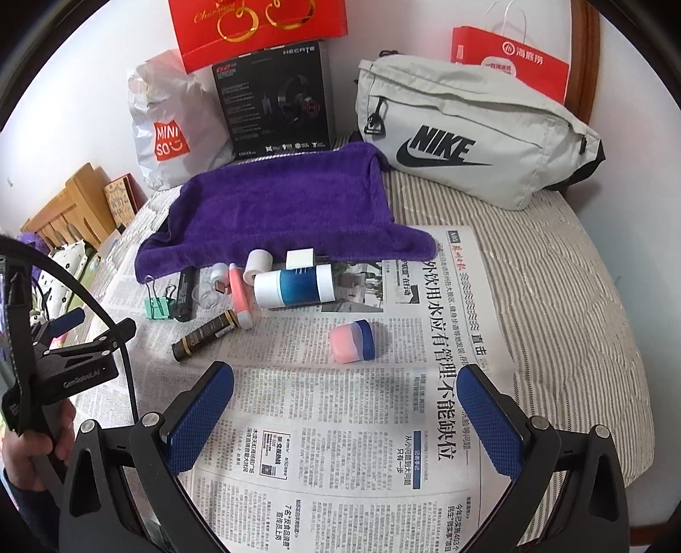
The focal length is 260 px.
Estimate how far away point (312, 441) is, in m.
0.180
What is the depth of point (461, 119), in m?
0.283
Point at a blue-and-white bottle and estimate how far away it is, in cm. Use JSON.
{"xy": [294, 287], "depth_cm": 23.7}
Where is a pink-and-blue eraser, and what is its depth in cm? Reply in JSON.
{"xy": [352, 340], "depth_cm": 21.2}
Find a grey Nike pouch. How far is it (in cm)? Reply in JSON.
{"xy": [473, 132], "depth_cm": 28.2}
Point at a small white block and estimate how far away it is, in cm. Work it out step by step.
Location: (300, 258)
Edge pixels: (285, 260), (314, 257)
Apparent span = √((314 − 285)² + (260 − 257)²) = 29 px
Physical span ≈ 3.0 cm
Distance = focal length × physical span / apparent span = 260 × 3.0 / 29 = 26.9 cm
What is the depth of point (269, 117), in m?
0.411
